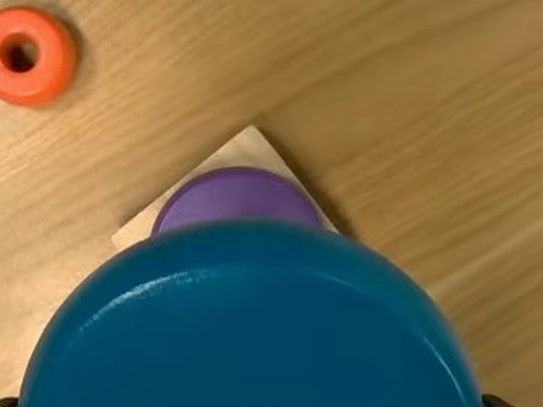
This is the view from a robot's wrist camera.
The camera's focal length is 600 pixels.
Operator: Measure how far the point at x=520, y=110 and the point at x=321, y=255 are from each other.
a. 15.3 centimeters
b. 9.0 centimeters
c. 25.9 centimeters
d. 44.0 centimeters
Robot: c
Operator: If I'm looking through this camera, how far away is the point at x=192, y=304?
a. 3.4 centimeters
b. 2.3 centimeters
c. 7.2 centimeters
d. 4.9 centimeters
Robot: c
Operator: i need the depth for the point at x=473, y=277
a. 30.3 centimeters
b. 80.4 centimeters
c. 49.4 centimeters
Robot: a
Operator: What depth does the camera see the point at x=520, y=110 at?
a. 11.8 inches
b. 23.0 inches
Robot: a
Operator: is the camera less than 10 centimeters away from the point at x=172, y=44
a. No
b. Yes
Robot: a
